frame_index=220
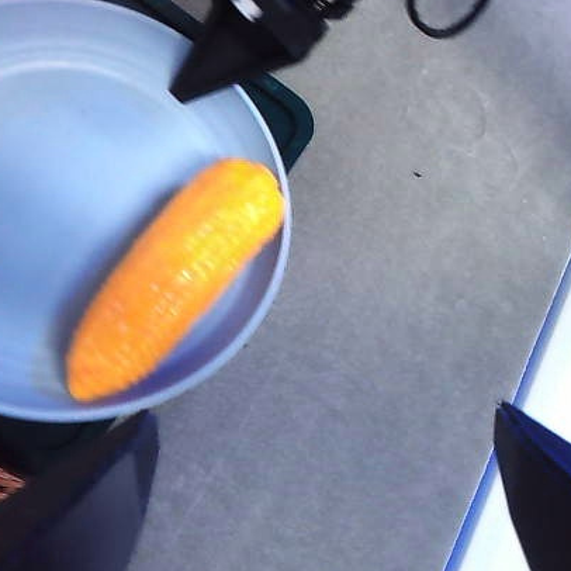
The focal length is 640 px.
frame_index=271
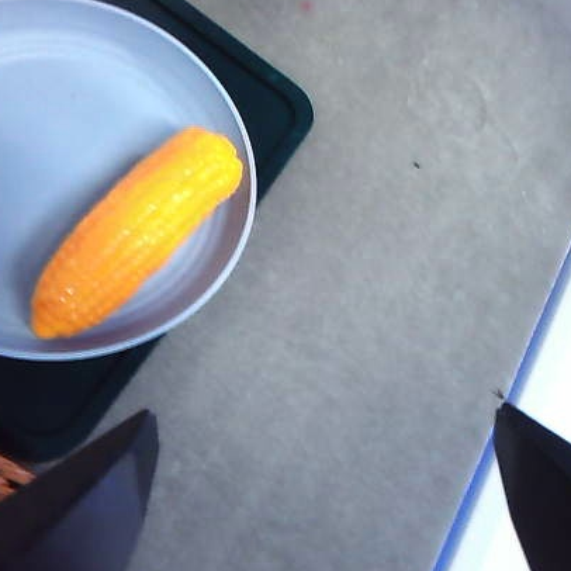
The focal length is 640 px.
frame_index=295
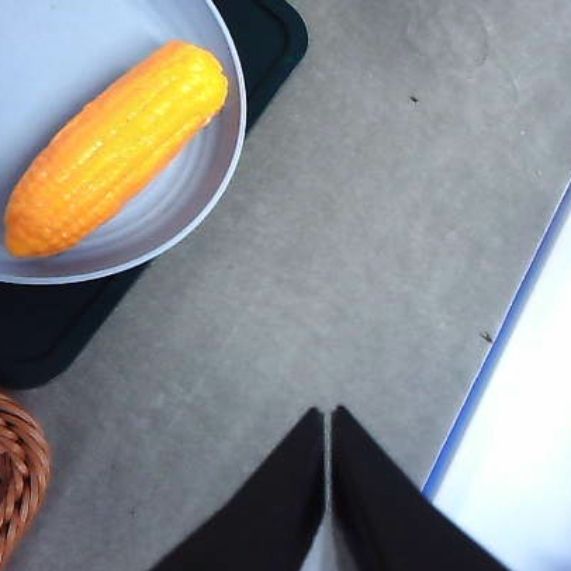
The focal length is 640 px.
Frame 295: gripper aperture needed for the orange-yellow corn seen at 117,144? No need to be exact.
About 5 centimetres
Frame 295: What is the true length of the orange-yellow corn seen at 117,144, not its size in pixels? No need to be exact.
About 14 centimetres
